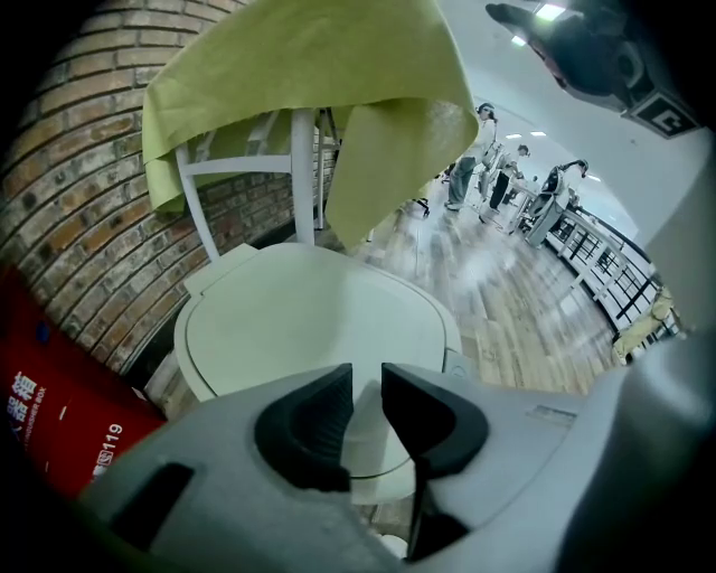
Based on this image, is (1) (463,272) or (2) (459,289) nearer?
(2) (459,289)

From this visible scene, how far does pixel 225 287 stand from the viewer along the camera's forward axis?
0.15 meters

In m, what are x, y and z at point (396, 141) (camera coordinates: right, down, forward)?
(0.030, -0.124, 0.121)

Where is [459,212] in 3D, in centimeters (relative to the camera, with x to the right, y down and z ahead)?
(129.7, -95.1, 198.3)

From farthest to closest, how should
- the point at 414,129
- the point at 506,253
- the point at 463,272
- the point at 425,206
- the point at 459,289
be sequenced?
the point at 425,206 > the point at 506,253 > the point at 463,272 > the point at 459,289 > the point at 414,129

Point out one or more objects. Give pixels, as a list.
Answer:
- brick wall (78, 223)

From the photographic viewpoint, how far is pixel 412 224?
1391mm

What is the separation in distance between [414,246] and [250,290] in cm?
109.1

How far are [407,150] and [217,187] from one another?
67.4cm

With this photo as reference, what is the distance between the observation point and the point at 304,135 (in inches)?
6.46

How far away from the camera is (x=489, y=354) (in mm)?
566

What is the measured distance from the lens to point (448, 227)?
1.47 m

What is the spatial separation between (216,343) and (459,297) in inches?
36.32

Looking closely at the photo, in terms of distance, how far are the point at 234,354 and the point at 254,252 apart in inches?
5.58

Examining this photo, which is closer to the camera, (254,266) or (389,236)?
(254,266)

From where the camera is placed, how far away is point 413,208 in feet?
5.65

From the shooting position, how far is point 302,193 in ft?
0.72

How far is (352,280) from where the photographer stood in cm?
18.9
